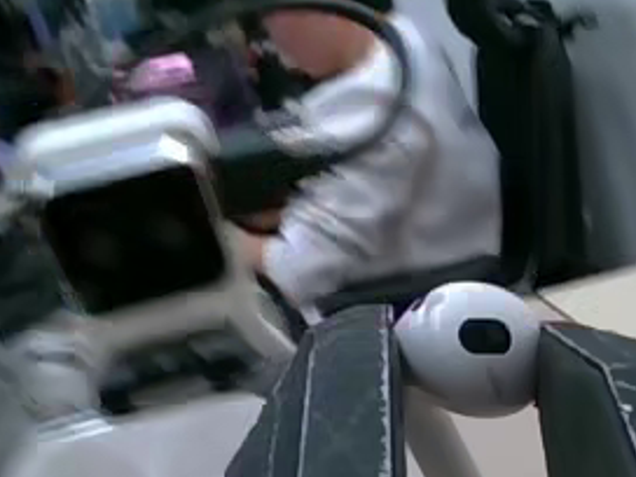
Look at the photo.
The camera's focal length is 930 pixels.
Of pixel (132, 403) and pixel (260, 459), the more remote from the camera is pixel (132, 403).
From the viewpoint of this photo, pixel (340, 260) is 119 cm away.
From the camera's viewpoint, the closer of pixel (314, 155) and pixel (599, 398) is pixel (599, 398).
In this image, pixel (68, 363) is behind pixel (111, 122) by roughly 7 cm.
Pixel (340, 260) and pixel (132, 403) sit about 96 cm from each other.
